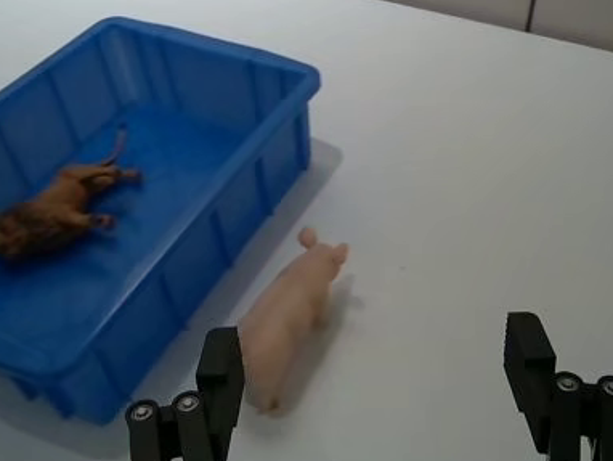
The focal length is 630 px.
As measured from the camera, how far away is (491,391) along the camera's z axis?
1.076 ft

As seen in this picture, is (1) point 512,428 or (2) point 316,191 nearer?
(1) point 512,428

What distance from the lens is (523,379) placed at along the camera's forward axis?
0.155 m

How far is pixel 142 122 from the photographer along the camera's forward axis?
48.3cm

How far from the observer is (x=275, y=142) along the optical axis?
0.387 metres

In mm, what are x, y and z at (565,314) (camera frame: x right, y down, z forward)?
(147, 47, 353)

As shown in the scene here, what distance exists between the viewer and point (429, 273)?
379mm

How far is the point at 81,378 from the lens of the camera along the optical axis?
0.298 metres

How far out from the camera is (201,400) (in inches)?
6.02

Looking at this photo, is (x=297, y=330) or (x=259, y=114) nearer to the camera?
(x=297, y=330)

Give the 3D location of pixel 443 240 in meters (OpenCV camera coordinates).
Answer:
(0.087, 0.006, 0.395)

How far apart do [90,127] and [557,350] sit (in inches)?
13.83

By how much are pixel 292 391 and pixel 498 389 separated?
106 mm

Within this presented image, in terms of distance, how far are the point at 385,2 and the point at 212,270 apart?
1.141 ft

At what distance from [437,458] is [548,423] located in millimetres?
176

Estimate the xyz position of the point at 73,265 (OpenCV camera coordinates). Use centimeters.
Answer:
(-14.2, 2.1, 39.9)

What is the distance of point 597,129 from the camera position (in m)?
0.448

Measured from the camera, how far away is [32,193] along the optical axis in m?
0.443

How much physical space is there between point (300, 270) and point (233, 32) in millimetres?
320

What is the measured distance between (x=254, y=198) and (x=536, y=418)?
0.266 metres

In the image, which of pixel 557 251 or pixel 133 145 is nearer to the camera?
pixel 557 251

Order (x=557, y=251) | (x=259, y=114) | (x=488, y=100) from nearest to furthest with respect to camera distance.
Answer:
(x=557, y=251) → (x=259, y=114) → (x=488, y=100)

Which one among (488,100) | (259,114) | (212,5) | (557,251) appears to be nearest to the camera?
(557,251)
